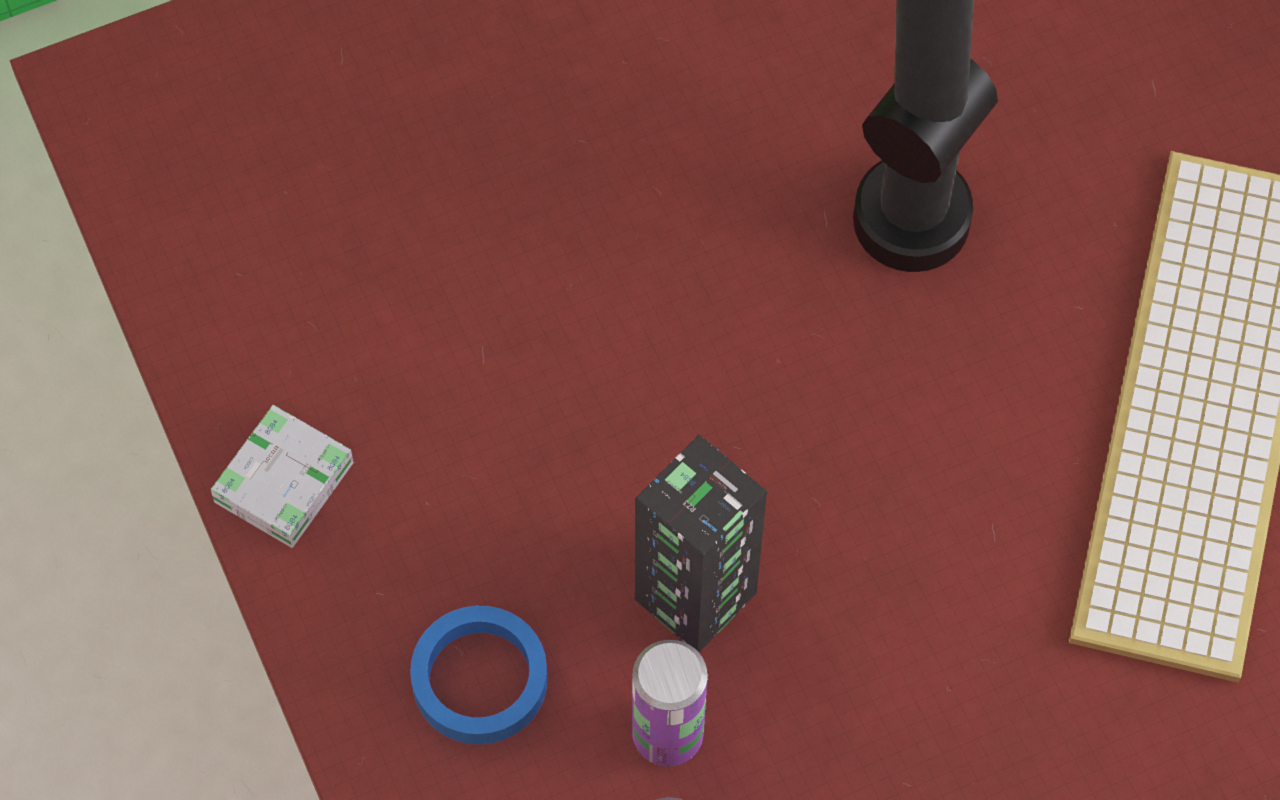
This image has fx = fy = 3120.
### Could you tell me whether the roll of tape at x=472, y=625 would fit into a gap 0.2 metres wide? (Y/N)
Y.

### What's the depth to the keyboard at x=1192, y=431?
Roughly 2.42 metres.

